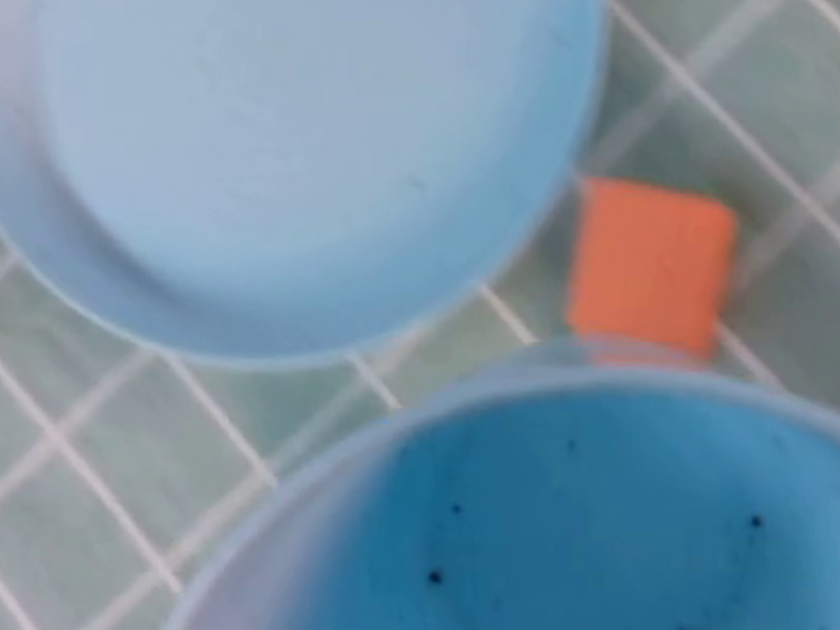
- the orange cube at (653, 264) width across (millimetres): 40
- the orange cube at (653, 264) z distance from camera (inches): 12.7
